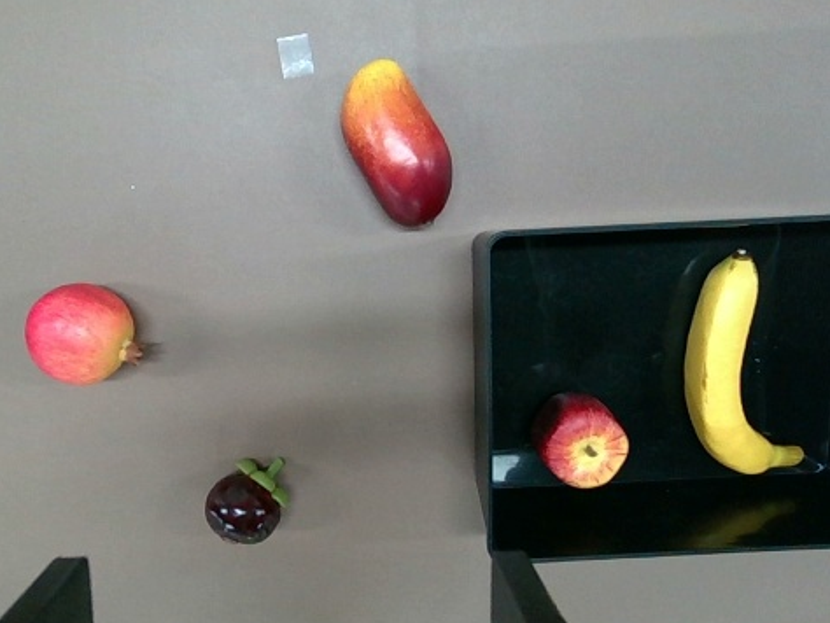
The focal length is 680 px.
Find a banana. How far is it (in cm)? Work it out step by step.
Position in the image: (739, 447)
Edge pixels: (706, 278), (756, 473)
Size in pixels = sqrt((756 - 706)^2 + (473 - 278)^2) = 201 px
Real size ≈ 16.6 cm
Distance = focal length * real size / size in pixels = 680 * 16.6 / 201 = 56.2 cm
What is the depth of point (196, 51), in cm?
50.9
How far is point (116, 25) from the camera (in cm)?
50.6
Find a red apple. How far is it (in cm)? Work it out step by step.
Position in the image: (580, 438)
Edge pixels: (544, 404), (615, 474)
Size in pixels = sqrt((615 - 544)^2 + (474 - 404)^2) = 100 px
Real size ≈ 7.3 cm
Distance = focal length * real size / size in pixels = 680 * 7.3 / 100 = 49.6 cm
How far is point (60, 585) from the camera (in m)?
0.134
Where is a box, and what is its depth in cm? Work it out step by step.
Position in the image: (583, 307)
Edge pixels: (679, 224), (694, 551)
Size in pixels = sqrt((694 - 679)^2 + (551 - 224)^2) = 327 px
Real size ≈ 24.8 cm
Distance = focal length * real size / size in pixels = 680 * 24.8 / 327 = 51.6 cm
